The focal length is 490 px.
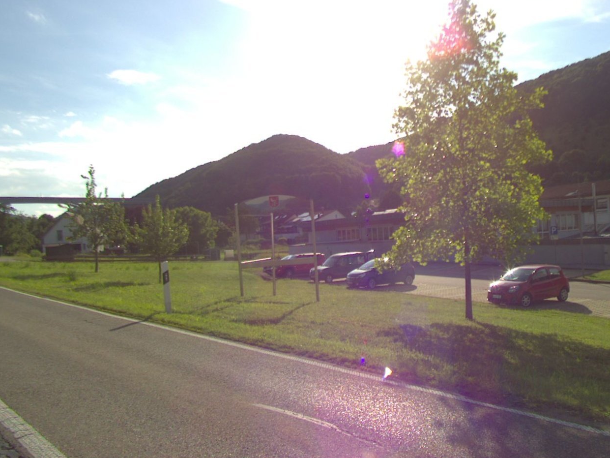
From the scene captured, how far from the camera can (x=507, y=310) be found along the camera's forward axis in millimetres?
16575

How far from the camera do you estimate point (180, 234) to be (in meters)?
27.3

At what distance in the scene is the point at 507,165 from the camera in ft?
35.4

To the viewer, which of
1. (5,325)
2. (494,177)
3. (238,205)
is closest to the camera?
(5,325)

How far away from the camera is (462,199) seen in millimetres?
10958

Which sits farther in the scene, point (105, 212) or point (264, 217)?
point (105, 212)

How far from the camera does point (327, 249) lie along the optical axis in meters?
55.9

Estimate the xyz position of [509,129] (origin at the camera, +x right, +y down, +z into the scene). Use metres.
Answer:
(5.04, -2.37, 11.60)

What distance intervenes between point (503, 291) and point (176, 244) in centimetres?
1692

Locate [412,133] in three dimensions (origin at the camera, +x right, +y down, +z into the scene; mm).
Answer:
(2479, -2133, 11065)

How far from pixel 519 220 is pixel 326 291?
582 inches

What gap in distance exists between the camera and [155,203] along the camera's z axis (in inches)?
1064

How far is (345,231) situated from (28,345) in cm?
4968

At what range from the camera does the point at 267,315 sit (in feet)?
39.0

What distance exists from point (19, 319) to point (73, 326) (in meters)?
1.90

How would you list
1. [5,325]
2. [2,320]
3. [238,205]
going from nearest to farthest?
1. [5,325]
2. [2,320]
3. [238,205]

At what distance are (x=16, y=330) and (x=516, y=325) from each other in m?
10.2

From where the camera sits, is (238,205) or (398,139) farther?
(238,205)

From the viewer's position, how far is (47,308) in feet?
40.8

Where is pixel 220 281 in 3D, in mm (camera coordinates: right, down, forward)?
(-5409, 3333, 32951)

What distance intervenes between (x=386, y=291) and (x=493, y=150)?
552 inches

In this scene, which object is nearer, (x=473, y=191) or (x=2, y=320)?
(x=2, y=320)

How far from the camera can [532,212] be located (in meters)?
10.1
